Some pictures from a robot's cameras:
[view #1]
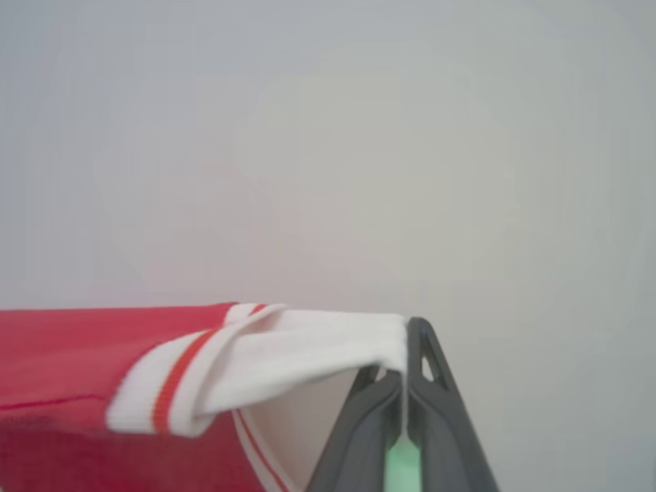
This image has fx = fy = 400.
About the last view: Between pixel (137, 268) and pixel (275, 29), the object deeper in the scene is pixel (137, 268).
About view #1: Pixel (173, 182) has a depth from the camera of 30.8 cm.
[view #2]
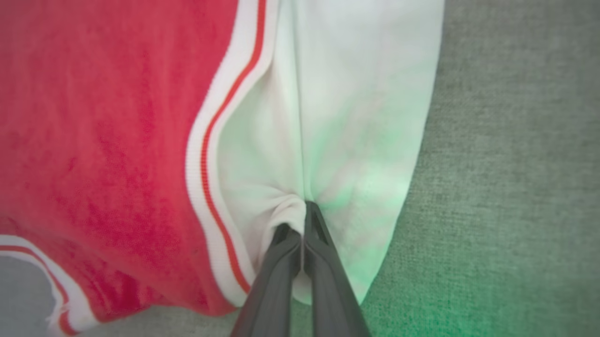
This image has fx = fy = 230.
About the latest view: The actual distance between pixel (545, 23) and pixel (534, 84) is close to 1.8 cm.
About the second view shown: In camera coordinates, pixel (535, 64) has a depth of 6.4 cm.
